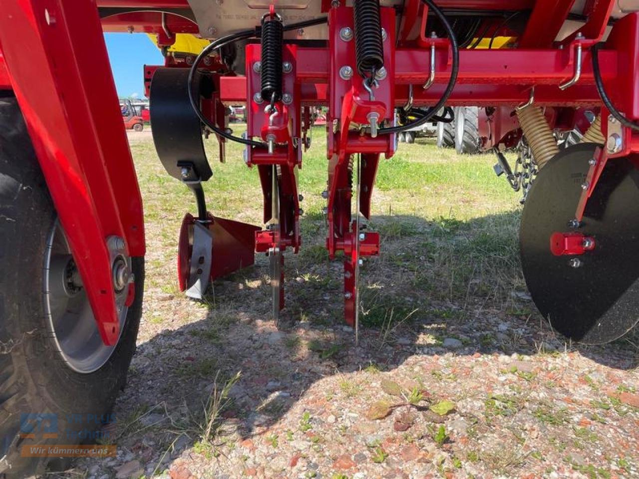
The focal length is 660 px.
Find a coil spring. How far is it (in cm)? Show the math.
Pixel: (271, 60)
Edges: (271, 104), (273, 19)
Size in the image = √((273 − 271)² + (104 − 19)²) = 85 px
Physical size ≈ 26.0 cm
Distance = focal length × physical size ÷ size in the image = 660 × 26.0 ÷ 85 = 201.9 cm
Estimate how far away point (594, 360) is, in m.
2.605
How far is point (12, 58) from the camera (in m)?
1.725
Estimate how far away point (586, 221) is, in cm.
251.6
